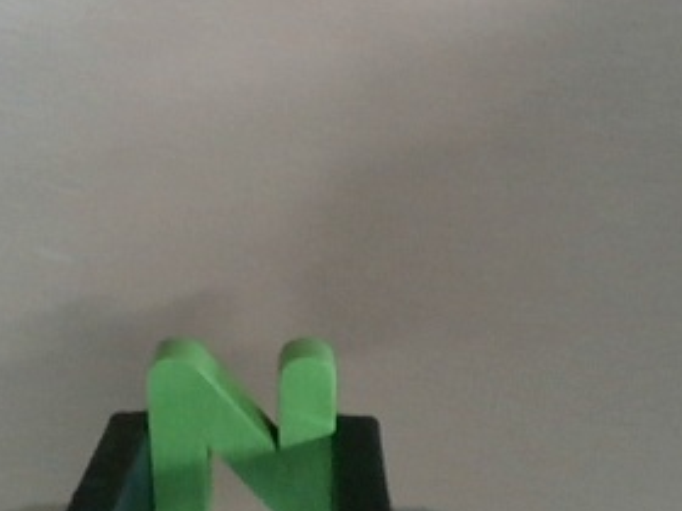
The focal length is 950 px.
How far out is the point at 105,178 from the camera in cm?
19.3

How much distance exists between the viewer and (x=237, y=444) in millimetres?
153

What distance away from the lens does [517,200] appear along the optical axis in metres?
0.20

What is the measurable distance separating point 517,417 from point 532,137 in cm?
6.6

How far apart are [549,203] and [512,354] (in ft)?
0.12

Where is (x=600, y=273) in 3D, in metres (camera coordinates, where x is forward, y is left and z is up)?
(0.207, -0.055, -0.003)

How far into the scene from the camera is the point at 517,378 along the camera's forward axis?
0.22 metres

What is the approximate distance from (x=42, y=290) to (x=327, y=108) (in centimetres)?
7.3

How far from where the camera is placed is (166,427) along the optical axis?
5.97 inches

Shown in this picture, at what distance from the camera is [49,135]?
18.9 cm

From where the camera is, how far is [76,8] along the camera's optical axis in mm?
179

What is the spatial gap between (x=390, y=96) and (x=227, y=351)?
0.219 ft

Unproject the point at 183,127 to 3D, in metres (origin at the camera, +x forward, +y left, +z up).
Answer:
(0.189, 0.032, 0.026)

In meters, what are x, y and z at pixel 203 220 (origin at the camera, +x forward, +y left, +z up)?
(0.197, 0.029, 0.008)

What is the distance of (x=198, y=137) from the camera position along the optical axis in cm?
19.0

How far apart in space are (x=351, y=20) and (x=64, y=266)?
80 mm

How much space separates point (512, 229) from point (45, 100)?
100 millimetres

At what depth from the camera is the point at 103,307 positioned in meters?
0.20
